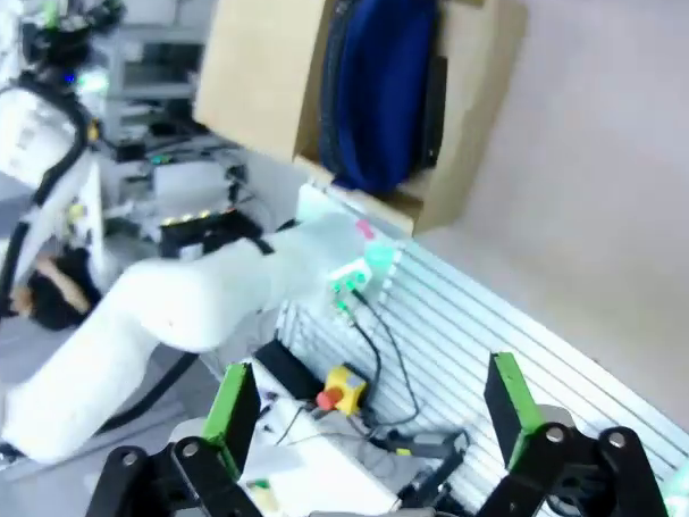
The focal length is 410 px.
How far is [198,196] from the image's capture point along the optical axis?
92.90 inches

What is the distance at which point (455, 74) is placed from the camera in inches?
15.44

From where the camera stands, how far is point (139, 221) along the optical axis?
2.309 meters

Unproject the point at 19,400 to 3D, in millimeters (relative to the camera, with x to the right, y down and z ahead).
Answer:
(-393, 169, 368)

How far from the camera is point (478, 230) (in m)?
0.427

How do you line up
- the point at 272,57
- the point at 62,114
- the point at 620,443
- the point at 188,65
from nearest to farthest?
the point at 620,443, the point at 272,57, the point at 62,114, the point at 188,65

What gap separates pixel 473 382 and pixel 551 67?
19.68 inches

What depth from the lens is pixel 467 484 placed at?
694 mm

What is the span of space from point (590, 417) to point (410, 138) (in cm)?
47.3

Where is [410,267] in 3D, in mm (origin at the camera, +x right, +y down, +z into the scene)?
(109, 15, 681)

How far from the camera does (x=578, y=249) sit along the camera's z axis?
0.353 m

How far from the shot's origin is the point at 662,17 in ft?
0.769

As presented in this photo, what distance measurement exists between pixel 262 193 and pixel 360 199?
2132 mm

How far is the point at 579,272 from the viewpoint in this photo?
357mm

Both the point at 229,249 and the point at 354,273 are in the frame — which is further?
the point at 354,273

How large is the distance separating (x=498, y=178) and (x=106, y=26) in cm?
51.6

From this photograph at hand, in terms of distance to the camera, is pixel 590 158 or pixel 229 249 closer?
pixel 590 158
